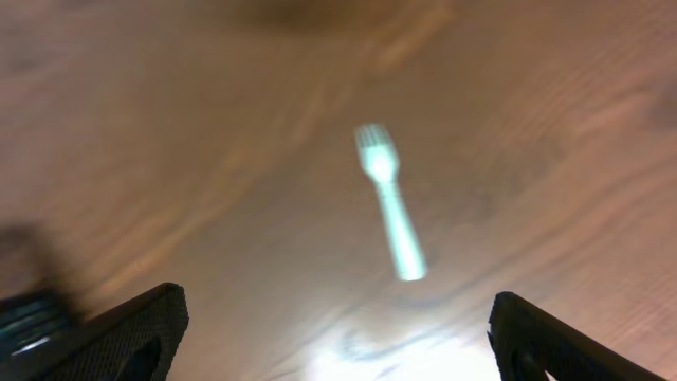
| approach-axis distance from fingertips to the white fork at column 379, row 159 | 24.8 centimeters. |
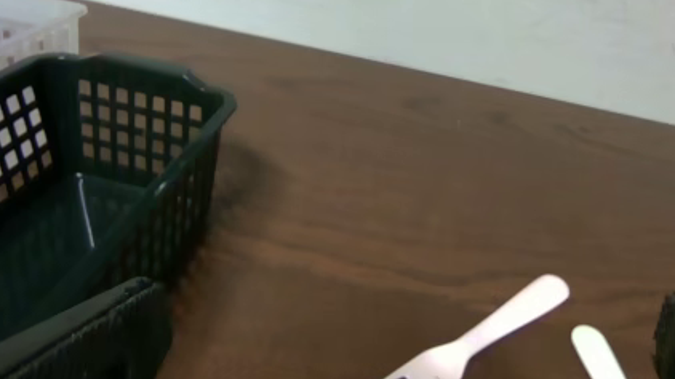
| approach-axis distance from fingertips to the container at column 58, row 160 | 22.6 centimeters. |
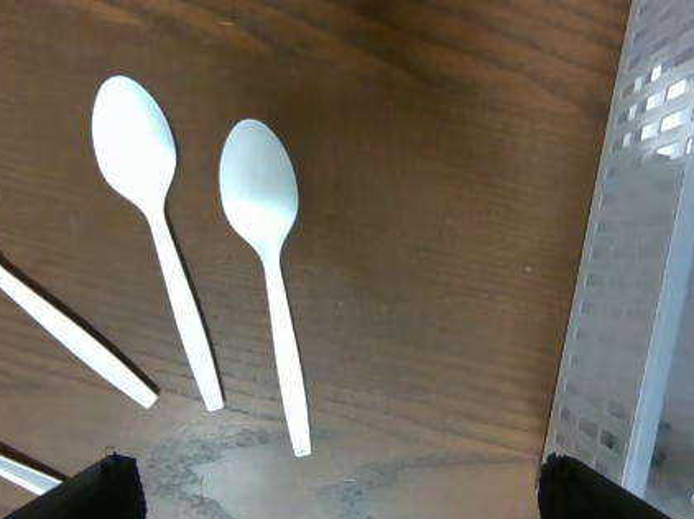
| approach-axis distance from fingertips to the white spoon at column 135, row 148 | 19.4 centimeters. |
